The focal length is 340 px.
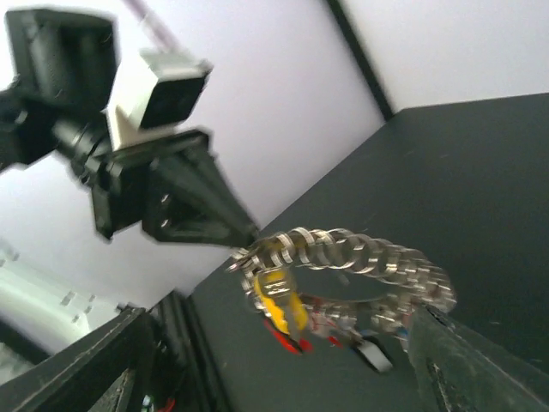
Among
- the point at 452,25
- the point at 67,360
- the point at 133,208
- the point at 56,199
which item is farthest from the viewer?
the point at 56,199

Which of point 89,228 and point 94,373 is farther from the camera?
point 89,228

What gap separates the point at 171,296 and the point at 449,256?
0.603 meters

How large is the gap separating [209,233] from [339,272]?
12.90 inches

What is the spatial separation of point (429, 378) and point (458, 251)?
387 millimetres

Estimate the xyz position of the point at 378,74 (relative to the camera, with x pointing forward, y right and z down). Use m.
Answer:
(0.866, 0.279, -0.344)

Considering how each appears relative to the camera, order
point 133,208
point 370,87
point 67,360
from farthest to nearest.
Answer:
1. point 370,87
2. point 133,208
3. point 67,360

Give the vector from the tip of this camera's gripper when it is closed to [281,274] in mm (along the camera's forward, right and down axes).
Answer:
(116, 4, 9)

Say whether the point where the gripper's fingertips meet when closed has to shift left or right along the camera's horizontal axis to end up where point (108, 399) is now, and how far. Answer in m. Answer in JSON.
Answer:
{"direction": "left", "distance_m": 0.036}

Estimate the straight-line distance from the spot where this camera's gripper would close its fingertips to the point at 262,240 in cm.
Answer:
11.9

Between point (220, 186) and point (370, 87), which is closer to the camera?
point (220, 186)

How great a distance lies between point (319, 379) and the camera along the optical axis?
0.384 meters

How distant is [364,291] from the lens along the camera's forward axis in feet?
1.487

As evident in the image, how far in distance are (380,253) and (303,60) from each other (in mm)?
734

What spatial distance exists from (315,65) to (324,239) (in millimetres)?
740

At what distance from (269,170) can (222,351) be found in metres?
0.452

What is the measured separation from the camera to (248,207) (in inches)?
33.02

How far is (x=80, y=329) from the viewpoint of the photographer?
426 millimetres

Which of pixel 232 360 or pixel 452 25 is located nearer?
pixel 232 360

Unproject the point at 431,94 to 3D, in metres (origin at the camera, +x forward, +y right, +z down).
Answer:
(0.774, 0.374, -0.261)

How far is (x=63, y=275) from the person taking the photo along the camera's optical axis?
0.718 meters

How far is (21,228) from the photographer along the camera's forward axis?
674mm

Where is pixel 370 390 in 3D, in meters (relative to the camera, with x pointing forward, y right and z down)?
(0.342, 0.102, 0.188)

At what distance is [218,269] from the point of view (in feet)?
2.491

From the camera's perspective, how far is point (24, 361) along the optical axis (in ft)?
2.270

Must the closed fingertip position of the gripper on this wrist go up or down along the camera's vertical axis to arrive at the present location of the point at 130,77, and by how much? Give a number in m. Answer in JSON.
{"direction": "up", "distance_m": 0.108}

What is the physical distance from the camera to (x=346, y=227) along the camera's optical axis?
0.596 m
